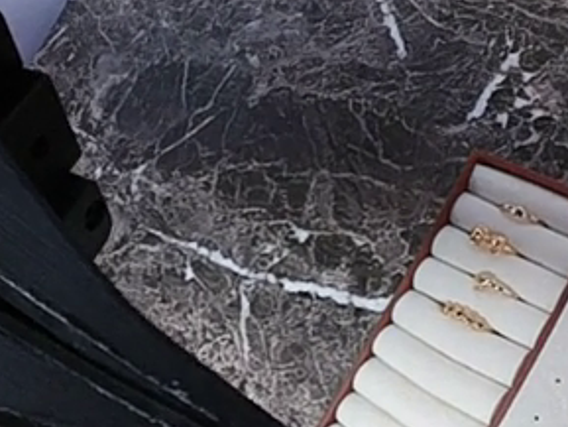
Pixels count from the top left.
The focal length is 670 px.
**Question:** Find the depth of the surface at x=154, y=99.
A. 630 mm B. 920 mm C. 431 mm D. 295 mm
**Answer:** C

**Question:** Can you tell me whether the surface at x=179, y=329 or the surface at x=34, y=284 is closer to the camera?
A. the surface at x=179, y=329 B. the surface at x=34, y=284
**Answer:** B

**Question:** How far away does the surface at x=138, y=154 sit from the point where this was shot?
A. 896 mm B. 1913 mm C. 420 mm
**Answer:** C

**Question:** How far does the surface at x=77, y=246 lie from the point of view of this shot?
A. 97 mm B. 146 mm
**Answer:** A

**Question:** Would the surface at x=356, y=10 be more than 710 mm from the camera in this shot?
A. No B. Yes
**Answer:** A

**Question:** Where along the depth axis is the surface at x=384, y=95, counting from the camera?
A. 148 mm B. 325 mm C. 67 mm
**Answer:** B

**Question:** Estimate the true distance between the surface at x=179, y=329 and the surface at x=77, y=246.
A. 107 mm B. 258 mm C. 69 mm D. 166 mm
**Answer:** B

